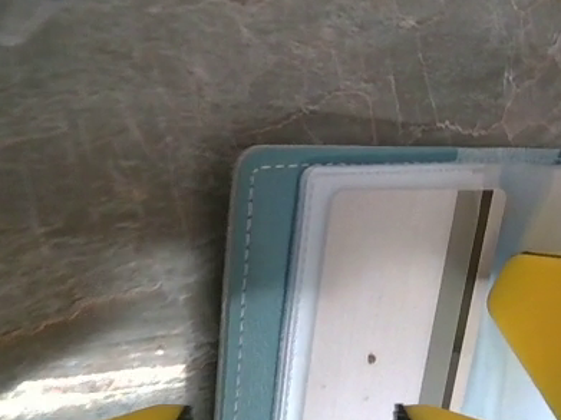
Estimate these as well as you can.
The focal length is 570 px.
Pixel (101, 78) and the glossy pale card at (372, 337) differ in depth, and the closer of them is pixel (101, 78).
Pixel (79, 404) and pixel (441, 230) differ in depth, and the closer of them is pixel (79, 404).
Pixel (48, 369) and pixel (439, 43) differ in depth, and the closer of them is pixel (48, 369).
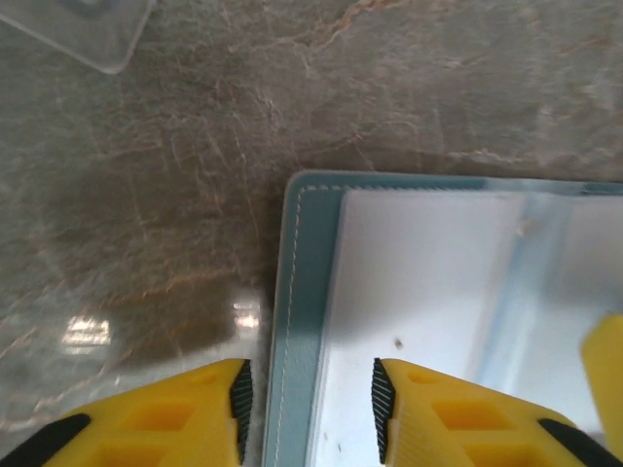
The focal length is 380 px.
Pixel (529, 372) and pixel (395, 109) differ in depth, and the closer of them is pixel (395, 109).
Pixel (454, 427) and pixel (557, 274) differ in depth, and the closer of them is pixel (454, 427).
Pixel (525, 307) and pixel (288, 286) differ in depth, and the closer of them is pixel (288, 286).
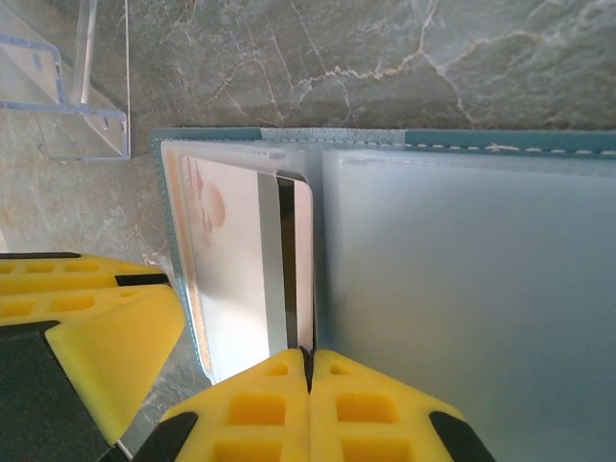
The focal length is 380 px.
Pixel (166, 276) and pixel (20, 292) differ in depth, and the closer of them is pixel (20, 292).
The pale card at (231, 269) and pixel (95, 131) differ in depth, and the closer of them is the pale card at (231, 269).
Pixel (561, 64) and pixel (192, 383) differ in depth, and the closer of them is pixel (561, 64).
